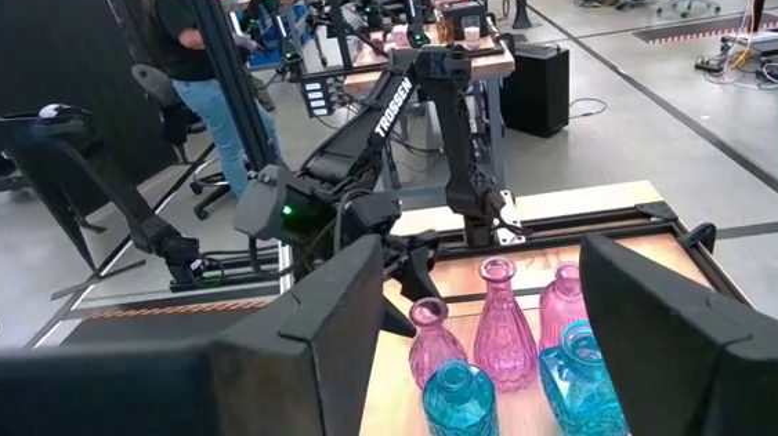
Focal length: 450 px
<question>If the image is read out row by row starting from the top, is the blue vase at <458, 392> reached after the small pink vase at <563, 305>?</question>
<answer>yes</answer>
<question>To slide the small pink vase at <563, 305> to the horizontal centre of the photo, which way should it move, left or right?</question>
<answer>left</answer>
